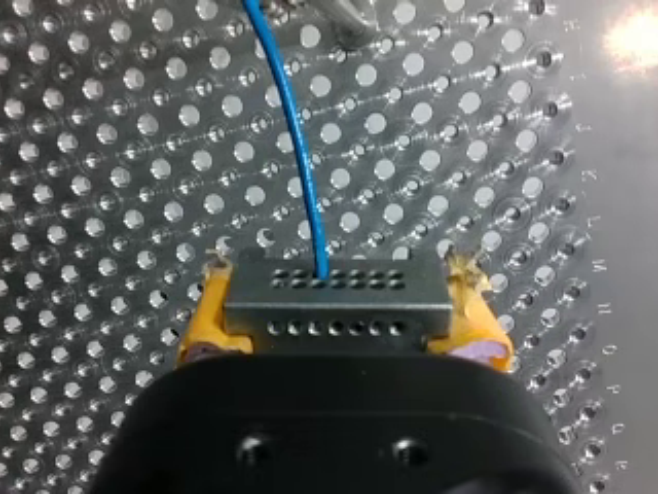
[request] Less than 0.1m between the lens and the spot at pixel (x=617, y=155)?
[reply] no
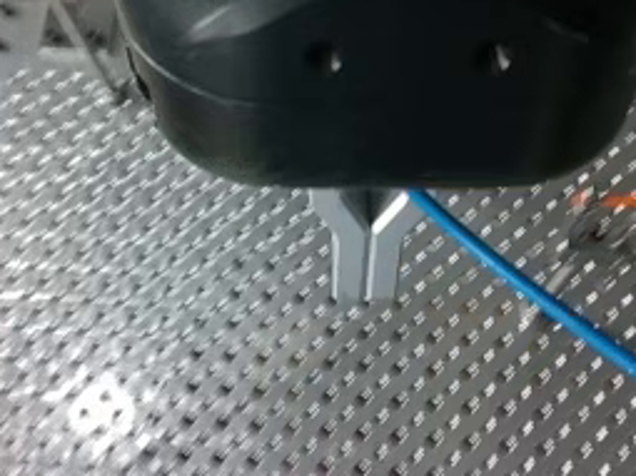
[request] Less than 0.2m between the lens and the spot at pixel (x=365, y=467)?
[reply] no
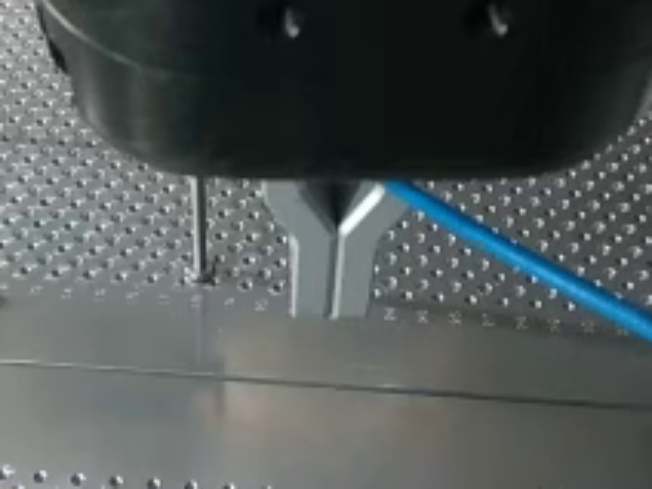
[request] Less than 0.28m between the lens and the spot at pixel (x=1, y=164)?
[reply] no
